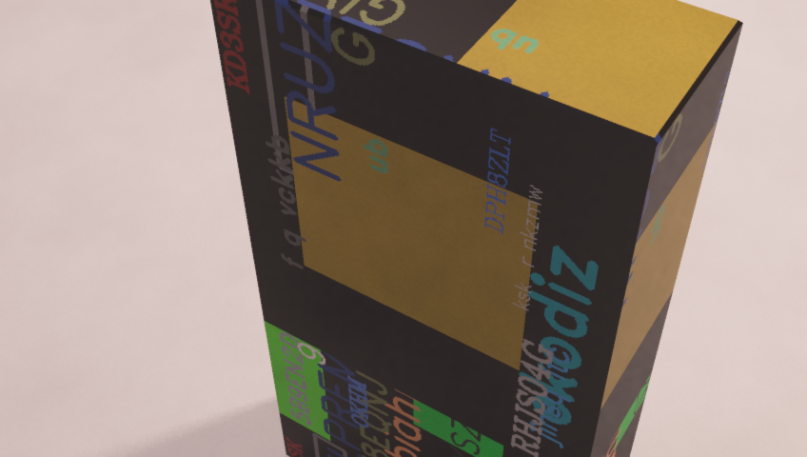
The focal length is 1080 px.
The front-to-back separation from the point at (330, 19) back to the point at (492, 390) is 4.7 cm.
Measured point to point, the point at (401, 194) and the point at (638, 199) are 5.2 cm apart.
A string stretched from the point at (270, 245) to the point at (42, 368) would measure 13.5 cm.
